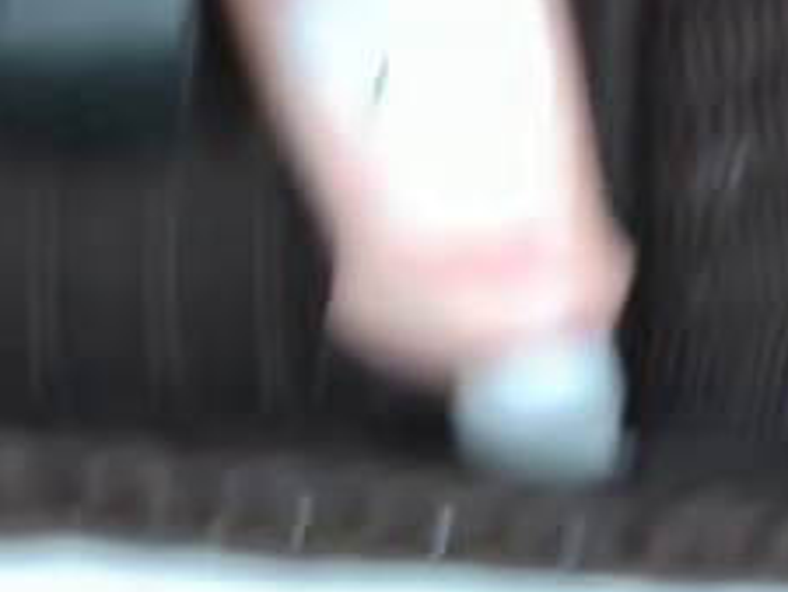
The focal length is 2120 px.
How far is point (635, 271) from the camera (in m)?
0.39
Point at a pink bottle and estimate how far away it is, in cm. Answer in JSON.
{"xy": [422, 96], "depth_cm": 35.0}
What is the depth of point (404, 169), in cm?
35.0
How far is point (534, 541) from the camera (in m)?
0.29
